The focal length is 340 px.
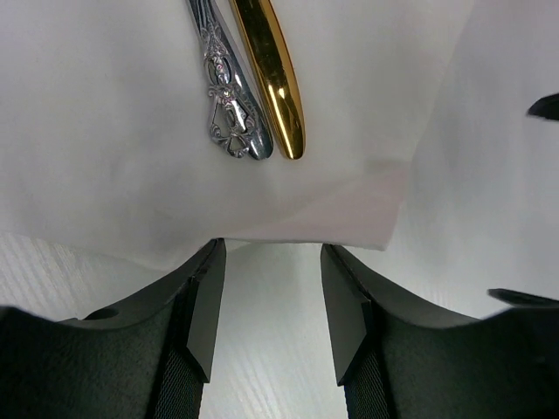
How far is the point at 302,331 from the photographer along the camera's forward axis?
187 millimetres

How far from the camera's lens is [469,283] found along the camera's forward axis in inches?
9.01

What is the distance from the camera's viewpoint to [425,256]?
0.209 m

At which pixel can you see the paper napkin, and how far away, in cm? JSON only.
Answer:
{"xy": [105, 131], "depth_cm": 13.4}

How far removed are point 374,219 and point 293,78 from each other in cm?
8.5

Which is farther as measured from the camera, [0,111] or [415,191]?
[415,191]

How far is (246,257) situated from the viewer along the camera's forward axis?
16.6 centimetres

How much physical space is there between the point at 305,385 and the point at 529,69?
0.236 meters

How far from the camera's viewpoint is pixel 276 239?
0.168 metres

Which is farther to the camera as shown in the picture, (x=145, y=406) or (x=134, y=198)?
(x=134, y=198)

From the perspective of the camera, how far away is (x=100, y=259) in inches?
5.60

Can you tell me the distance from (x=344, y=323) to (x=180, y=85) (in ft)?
0.366

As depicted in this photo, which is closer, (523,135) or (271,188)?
(271,188)

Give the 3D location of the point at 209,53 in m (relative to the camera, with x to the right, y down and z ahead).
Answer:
(-0.030, -0.065, 0.141)

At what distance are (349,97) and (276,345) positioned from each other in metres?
0.134

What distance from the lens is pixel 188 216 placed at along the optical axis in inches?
5.98

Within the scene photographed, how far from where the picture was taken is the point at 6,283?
132 millimetres

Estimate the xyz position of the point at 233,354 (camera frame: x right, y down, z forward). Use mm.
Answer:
(-24, 73, 174)
